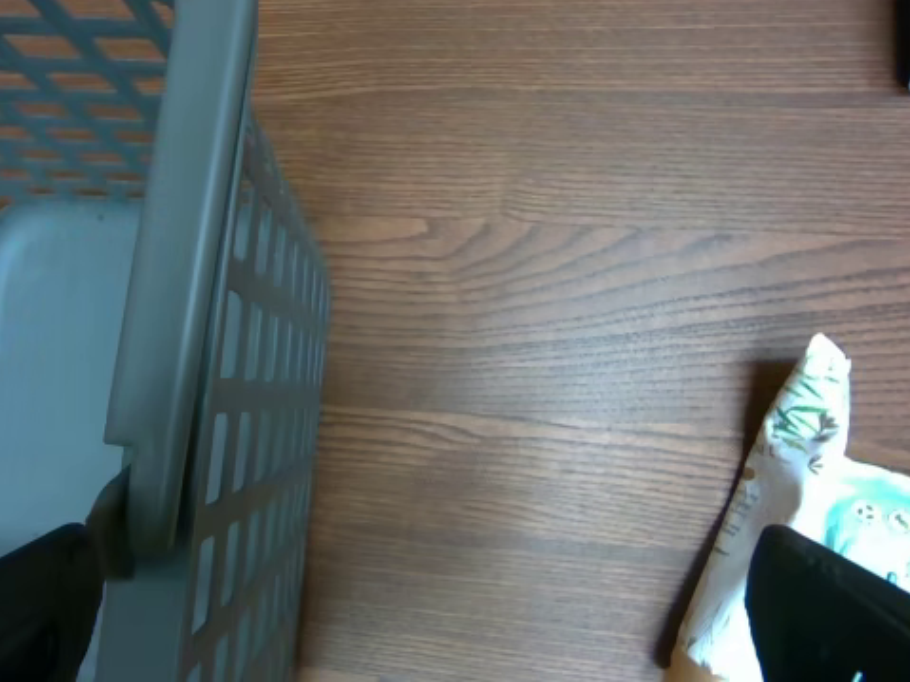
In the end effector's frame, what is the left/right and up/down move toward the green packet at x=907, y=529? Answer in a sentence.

The in-plane displacement from the gripper axis to the green packet at x=907, y=529 amounts to 25.7 cm right and 15.4 cm down.

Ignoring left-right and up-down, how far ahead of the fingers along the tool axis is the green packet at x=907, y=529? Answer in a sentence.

The green packet at x=907, y=529 lies ahead of the gripper tips, along the gripper axis, by 17.2 cm.

